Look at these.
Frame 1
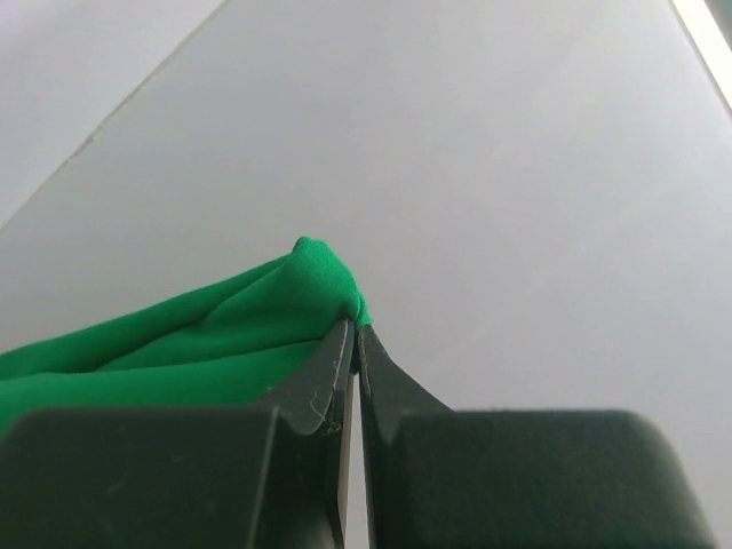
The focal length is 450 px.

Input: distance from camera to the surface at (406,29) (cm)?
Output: 39.0 cm
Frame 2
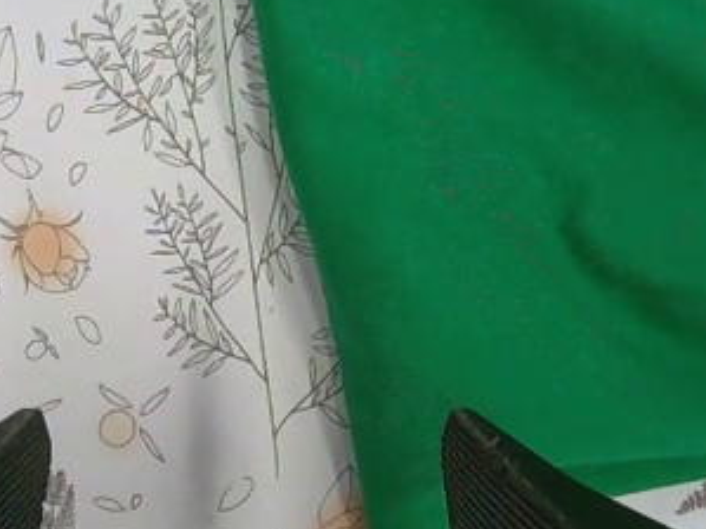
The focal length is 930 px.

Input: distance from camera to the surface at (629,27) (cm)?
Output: 22.6 cm
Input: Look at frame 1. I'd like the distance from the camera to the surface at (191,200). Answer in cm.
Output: 38.0 cm
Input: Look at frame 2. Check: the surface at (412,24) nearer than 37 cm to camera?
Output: Yep
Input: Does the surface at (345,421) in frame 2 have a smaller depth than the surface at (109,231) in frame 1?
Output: Yep
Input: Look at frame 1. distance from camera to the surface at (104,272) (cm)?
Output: 37.9 cm
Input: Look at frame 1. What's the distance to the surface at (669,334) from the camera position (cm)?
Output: 45.4 cm
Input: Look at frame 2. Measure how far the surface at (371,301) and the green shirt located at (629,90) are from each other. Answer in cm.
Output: 8.0 cm
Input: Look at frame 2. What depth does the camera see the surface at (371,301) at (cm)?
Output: 22.1 cm
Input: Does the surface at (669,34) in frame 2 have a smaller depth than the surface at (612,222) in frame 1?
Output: Yep
